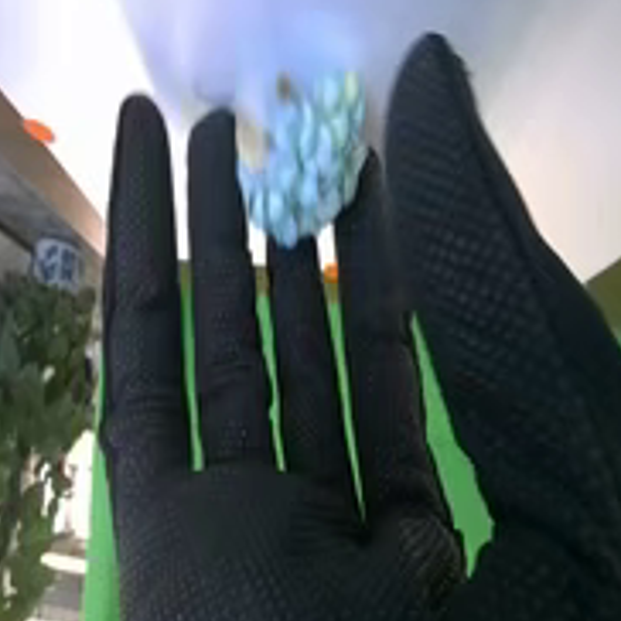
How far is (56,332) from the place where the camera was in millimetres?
2444

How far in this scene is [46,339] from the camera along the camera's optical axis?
239.6 cm

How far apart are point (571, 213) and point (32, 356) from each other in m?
2.887

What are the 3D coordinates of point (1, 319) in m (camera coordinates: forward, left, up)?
(2.340, 1.958, -0.031)

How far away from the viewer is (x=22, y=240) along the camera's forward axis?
240.0cm

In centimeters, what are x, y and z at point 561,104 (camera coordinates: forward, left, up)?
(12.8, -8.2, 3.8)

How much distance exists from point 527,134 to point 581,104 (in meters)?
0.016

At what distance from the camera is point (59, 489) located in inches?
97.88

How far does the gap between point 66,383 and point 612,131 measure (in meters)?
2.921

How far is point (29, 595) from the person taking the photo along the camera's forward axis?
2290mm

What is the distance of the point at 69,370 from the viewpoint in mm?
2482

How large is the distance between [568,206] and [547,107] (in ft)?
0.180

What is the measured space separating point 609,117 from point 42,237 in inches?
112.49

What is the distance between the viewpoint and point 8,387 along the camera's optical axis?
227.3 centimetres

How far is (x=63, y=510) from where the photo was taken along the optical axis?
2520 millimetres

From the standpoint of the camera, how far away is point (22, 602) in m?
2.274

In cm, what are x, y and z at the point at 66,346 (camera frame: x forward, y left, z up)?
(248.1, 162.0, -13.4)
